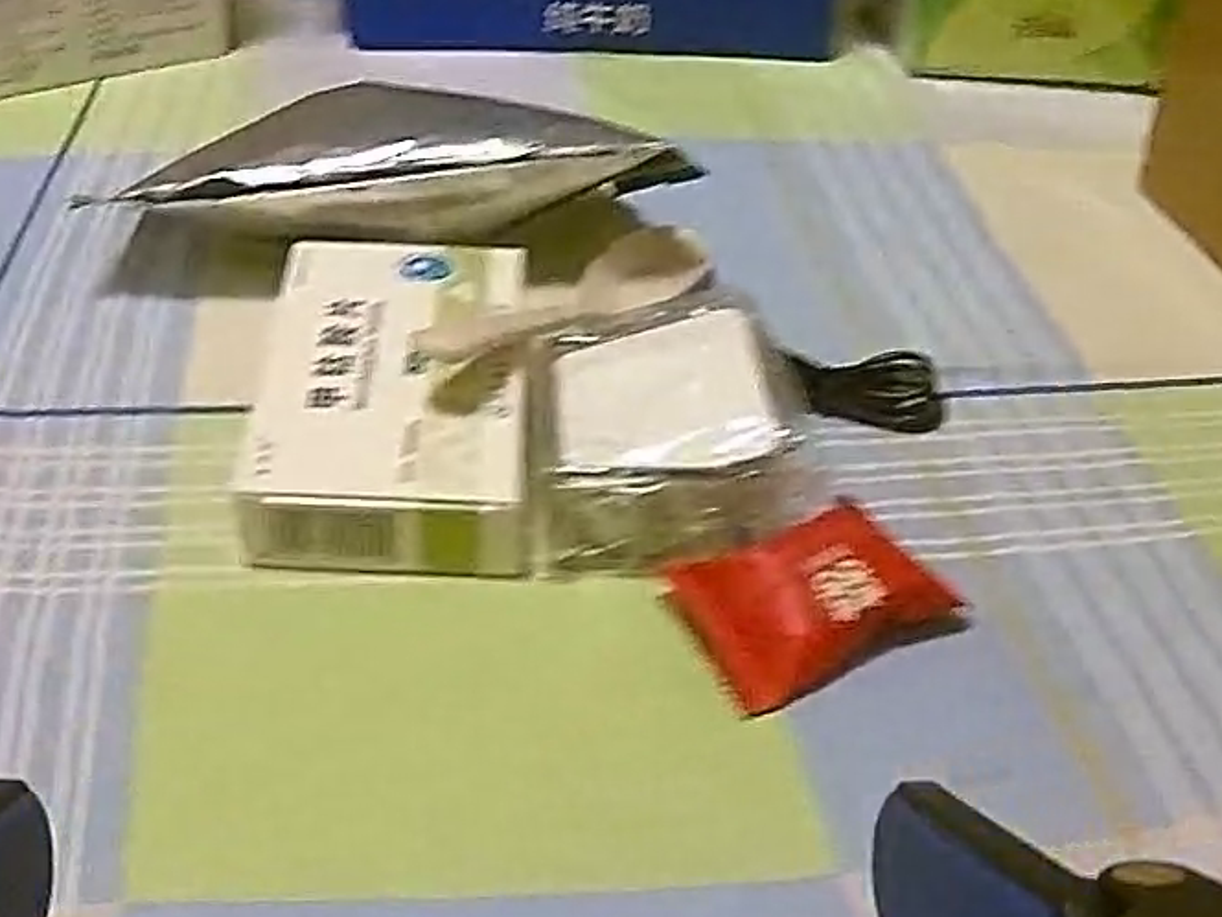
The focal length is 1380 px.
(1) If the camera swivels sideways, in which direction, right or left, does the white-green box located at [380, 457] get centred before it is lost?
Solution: Left.
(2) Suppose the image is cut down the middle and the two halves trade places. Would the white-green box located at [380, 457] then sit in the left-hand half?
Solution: No.
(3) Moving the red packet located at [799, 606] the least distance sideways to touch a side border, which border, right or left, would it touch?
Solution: Right.
